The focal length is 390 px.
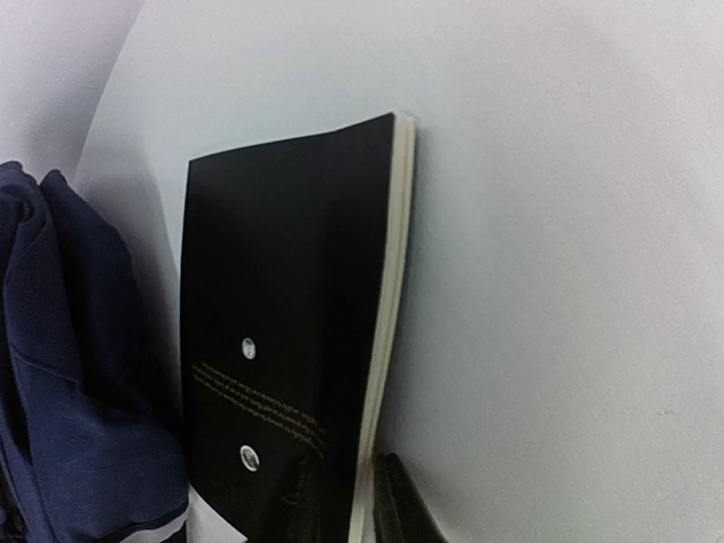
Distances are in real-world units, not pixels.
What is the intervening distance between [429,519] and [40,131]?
19.23 inches

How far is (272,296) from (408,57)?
0.077m

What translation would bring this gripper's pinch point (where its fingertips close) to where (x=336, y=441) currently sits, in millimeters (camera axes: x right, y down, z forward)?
(-7, -7, 1)

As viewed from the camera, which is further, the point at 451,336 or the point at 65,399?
the point at 65,399

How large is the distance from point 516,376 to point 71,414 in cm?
14.1

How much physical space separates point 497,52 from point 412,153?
3.1 cm

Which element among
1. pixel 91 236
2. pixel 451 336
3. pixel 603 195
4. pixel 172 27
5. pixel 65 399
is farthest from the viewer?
pixel 172 27

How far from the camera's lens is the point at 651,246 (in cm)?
5.7

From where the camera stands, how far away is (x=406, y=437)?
0.297ft

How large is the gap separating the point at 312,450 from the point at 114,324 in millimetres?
100

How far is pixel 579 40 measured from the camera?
0.062 meters

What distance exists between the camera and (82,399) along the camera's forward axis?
0.111 meters

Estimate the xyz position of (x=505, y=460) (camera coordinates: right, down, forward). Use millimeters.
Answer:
(33, 41, 74)

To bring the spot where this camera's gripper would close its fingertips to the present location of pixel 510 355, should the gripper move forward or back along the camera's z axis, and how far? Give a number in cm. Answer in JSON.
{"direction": "back", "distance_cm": 1.9}

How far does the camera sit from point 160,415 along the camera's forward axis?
146 millimetres

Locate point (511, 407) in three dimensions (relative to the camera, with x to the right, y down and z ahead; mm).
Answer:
(33, 28, 74)

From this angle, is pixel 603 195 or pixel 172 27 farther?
pixel 172 27

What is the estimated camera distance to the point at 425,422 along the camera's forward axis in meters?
0.087

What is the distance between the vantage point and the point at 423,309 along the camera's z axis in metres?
0.088

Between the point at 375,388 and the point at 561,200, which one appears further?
the point at 375,388

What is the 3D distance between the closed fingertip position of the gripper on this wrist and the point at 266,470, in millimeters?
42

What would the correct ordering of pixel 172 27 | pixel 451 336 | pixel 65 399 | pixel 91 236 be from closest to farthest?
pixel 451 336
pixel 65 399
pixel 91 236
pixel 172 27

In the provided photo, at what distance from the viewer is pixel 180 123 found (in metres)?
0.170

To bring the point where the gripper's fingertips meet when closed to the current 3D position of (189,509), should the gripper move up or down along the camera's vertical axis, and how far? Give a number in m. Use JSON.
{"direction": "down", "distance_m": 0.080}

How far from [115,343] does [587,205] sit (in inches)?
6.44

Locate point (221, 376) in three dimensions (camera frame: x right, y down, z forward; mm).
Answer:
(-48, 38, 133)

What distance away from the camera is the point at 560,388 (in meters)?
0.067
